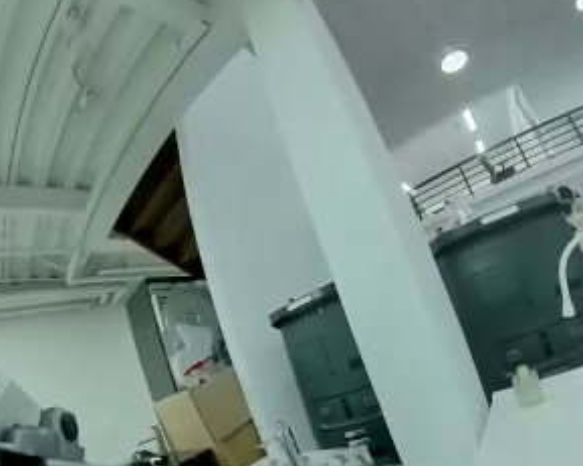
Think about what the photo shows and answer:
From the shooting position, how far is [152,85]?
5.495ft

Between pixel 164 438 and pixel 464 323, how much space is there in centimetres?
167.1

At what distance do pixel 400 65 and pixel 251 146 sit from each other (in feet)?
13.033

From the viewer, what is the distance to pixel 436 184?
529.3cm

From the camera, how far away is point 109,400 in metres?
3.041

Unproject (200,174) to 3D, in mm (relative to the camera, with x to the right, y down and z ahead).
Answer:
(-493, -323, 1751)

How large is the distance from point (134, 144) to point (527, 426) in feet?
7.701

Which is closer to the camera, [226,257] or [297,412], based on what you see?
[297,412]

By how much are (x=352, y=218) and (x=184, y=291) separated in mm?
1893

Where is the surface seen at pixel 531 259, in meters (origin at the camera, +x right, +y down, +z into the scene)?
(0.758, 0.044, 0.788)

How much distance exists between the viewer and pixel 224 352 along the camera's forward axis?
2079 millimetres

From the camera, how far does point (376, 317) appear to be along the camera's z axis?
2.238 feet

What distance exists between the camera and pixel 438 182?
5524 mm

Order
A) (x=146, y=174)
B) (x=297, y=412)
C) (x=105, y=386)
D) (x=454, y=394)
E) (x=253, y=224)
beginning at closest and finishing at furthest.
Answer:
(x=454, y=394) < (x=297, y=412) < (x=253, y=224) < (x=146, y=174) < (x=105, y=386)

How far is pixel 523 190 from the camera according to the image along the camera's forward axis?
373.7 cm

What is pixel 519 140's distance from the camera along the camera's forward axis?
4806mm

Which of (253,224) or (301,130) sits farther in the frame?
(253,224)

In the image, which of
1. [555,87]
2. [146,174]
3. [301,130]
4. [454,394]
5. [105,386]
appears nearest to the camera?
[454,394]

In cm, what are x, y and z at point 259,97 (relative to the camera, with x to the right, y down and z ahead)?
(-29.3, -112.2, 263.5)

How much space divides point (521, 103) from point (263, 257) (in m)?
5.833

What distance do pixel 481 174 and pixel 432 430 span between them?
5.491 metres

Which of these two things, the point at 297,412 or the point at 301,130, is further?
the point at 297,412

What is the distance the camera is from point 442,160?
556.4 centimetres
